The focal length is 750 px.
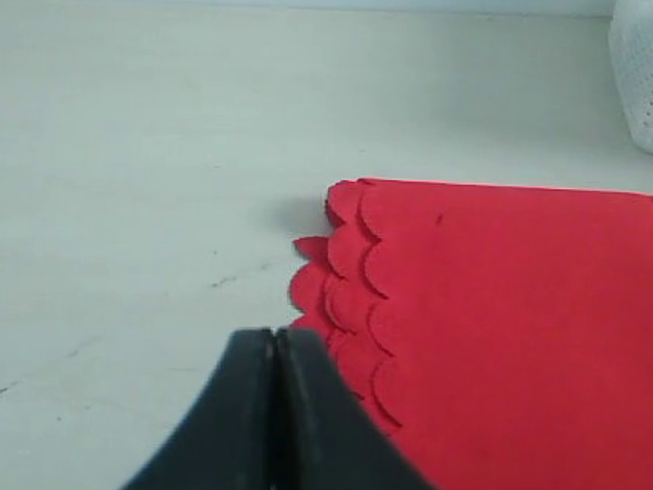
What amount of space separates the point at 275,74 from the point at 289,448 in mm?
465

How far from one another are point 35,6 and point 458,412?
479 millimetres

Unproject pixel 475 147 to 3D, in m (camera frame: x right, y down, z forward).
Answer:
(0.094, -0.062, 0.480)

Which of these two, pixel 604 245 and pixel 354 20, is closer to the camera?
pixel 604 245

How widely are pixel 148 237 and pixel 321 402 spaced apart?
1.020ft

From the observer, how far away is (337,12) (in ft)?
2.037

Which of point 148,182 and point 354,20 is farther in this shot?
point 354,20

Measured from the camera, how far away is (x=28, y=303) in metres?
0.347

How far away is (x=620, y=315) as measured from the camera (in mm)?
372

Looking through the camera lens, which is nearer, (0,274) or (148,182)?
(0,274)

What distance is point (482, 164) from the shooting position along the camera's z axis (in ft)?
1.527

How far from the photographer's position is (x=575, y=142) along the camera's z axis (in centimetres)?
49.4

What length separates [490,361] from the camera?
1.115 feet

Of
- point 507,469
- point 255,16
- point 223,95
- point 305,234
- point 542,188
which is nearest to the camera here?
point 507,469

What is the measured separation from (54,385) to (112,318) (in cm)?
4.2

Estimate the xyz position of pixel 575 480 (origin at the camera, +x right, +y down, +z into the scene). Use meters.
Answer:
(0.092, 0.087, 0.299)

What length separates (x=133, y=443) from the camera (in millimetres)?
298

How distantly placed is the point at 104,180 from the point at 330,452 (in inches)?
14.49

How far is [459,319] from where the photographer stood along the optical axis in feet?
1.172

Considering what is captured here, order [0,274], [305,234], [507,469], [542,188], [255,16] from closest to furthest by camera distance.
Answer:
[507,469]
[0,274]
[305,234]
[542,188]
[255,16]

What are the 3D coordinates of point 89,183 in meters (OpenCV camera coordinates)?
(-0.135, -0.035, 0.420)

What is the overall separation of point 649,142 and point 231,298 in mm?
292

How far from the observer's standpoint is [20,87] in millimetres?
493
